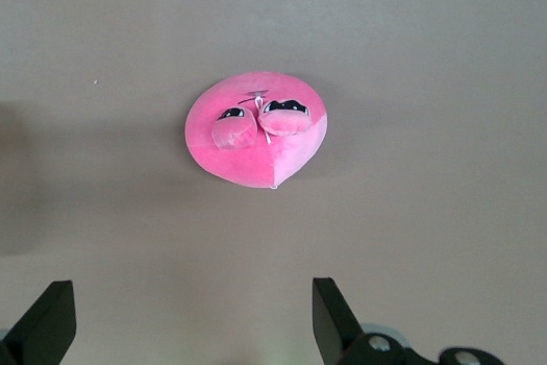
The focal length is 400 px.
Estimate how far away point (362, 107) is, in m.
0.606
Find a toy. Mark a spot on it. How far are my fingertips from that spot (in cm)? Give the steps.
Where the fingertips would meet: pixel (194, 286), depth: about 16.4 cm
Toy: pixel (256, 126), depth: about 44.5 cm
Forward = object depth - fingertip depth = 44.5 - 16.4 = 28.1 cm
Right of the fingertips: about 5.0 cm
Down from the fingertips: about -7.4 cm
Straight-line distance = sqrt(forward^2 + right^2 + down^2) = sqrt(28.1^2 + 5.0^2 + (-7.4)^2) = 29.5 cm
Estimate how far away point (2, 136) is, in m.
0.636
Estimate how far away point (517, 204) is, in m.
0.625
